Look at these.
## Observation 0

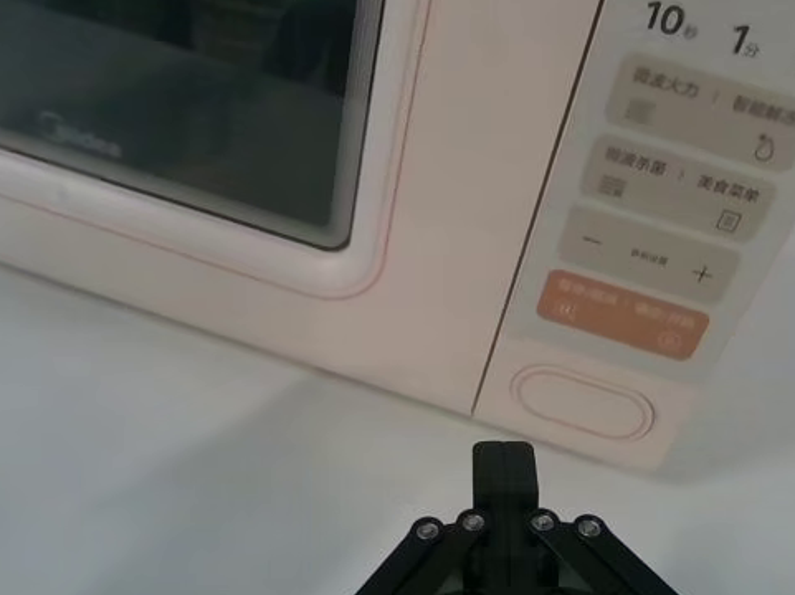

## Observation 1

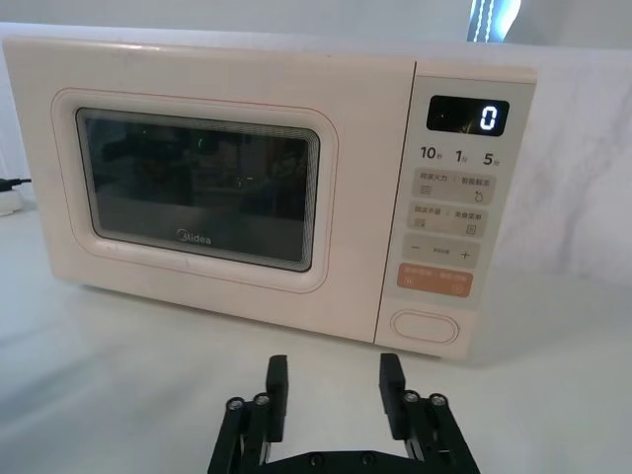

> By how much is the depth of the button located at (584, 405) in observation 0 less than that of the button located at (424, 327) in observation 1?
7.9 centimetres.
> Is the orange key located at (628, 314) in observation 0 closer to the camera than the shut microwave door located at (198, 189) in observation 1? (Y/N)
Y.
